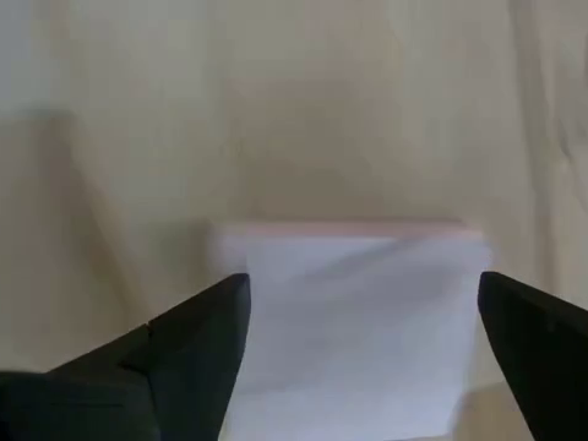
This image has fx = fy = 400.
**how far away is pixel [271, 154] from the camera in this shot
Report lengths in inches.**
Around 4.5 in.

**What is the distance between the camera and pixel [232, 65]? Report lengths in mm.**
That's 110 mm.

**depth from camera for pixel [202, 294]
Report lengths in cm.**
Approximately 9.0 cm.

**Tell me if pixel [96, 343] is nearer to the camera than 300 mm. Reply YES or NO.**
YES.

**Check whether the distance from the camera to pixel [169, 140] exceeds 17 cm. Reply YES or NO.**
NO.

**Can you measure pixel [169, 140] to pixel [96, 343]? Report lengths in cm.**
6.8 cm or so.

